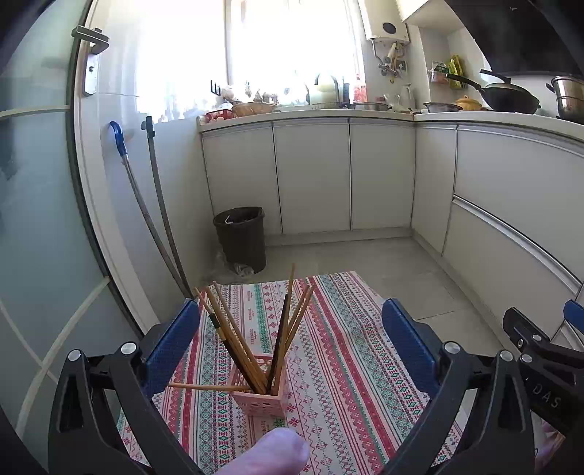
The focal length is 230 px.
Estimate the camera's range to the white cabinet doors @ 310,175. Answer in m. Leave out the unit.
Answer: 1.185
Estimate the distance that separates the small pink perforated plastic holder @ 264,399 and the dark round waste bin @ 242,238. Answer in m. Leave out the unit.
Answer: 0.854
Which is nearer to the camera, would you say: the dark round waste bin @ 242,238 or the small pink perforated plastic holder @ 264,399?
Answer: small pink perforated plastic holder
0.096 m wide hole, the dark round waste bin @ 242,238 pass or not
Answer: no
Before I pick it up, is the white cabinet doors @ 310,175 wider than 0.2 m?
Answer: yes
